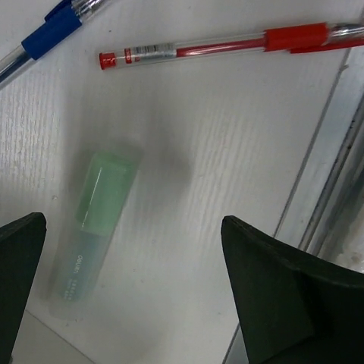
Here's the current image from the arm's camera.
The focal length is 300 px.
If you want to line up with the red pen at pixel (237, 44), is it a left or a right move?

Right.

Is the gripper pointing at the green highlighter at pixel (93, 228) tightly enough, meaning within 21 millimetres?

No.

If the hand keeps moving straight where it points, how far until the fingertips are level with the red pen at pixel (237, 44)?

Around 65 millimetres.

